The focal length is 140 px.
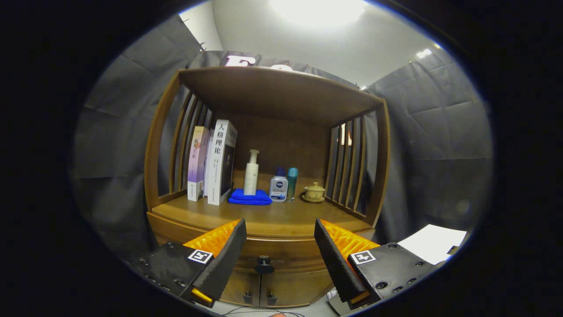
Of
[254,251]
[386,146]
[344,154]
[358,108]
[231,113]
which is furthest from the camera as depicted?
[231,113]

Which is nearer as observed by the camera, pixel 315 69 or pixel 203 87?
pixel 203 87

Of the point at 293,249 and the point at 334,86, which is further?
the point at 334,86

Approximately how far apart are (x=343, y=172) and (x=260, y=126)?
39.8cm

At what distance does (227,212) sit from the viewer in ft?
1.04

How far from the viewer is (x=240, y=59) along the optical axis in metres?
0.94

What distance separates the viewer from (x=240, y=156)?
0.57 m

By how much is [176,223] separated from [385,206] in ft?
3.94

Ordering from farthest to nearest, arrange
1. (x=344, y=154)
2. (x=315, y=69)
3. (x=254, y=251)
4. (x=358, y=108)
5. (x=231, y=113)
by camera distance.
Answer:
1. (x=315, y=69)
2. (x=231, y=113)
3. (x=344, y=154)
4. (x=358, y=108)
5. (x=254, y=251)

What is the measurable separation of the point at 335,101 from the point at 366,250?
429 millimetres

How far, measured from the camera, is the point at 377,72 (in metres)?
1.16

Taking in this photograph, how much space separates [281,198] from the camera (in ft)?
1.56

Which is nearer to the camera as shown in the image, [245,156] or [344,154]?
[344,154]

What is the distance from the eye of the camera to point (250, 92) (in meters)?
0.37

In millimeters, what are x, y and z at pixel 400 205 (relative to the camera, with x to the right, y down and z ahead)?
(850, 349, 755)

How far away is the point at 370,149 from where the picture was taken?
103.6 cm

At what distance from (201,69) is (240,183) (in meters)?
0.48

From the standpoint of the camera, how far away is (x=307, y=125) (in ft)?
2.06

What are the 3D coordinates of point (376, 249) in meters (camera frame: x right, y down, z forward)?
(0.061, 0.065, 0.064)

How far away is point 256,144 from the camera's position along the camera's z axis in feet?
1.92

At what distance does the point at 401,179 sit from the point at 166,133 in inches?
63.98

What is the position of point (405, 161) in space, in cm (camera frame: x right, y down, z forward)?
(92.8, -2.6, 82.2)

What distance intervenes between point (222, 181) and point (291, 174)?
237 mm
